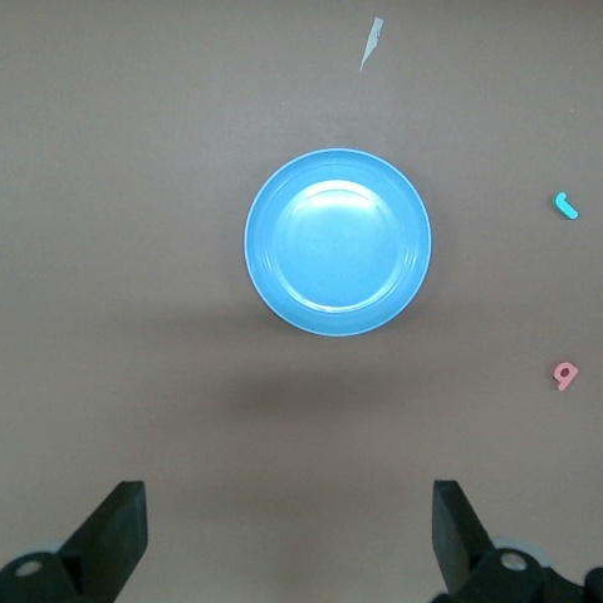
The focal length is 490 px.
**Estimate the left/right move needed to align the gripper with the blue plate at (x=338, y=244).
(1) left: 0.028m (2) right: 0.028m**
(2)

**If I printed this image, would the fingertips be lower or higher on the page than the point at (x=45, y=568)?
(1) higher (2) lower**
(1)

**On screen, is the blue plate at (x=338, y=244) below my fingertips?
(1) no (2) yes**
(1)

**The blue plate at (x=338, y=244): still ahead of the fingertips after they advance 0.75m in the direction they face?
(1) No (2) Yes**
(1)

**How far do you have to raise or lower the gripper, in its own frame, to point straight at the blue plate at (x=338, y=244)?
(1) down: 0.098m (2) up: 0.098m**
(2)

